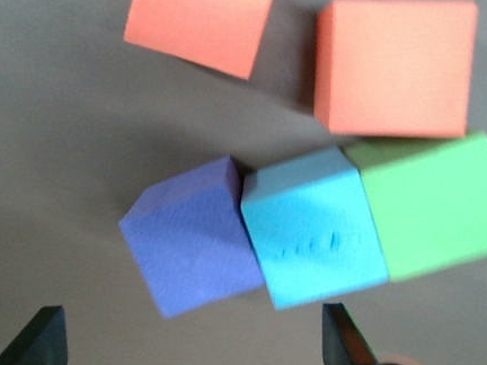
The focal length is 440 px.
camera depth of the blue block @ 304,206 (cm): 20.9
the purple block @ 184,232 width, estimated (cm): 5.9
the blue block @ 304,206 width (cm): 5.8
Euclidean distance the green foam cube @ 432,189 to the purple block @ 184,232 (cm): 12.0
